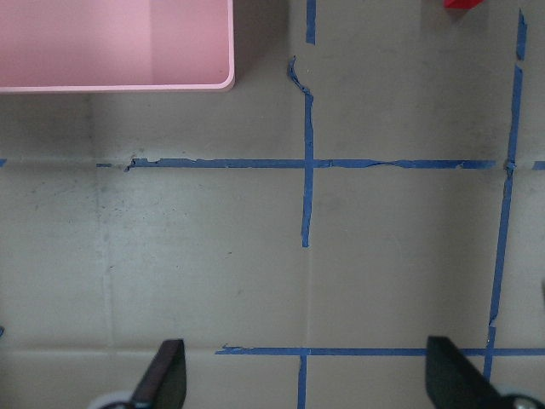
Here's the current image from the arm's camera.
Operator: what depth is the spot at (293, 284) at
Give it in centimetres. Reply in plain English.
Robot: The depth of the spot at (293, 284) is 49.1 cm.
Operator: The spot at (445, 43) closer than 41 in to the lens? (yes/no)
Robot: yes
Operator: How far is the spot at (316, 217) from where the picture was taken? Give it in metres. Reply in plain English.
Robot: The spot at (316, 217) lies at roughly 0.477 m from the camera.
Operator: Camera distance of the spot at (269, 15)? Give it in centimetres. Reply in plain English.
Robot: Looking through the camera, the spot at (269, 15) is about 44.0 cm away.
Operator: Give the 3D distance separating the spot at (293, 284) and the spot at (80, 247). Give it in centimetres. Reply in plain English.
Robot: The actual distance between the spot at (293, 284) and the spot at (80, 247) is close to 26.5 cm.
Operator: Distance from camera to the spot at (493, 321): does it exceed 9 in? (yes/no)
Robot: yes
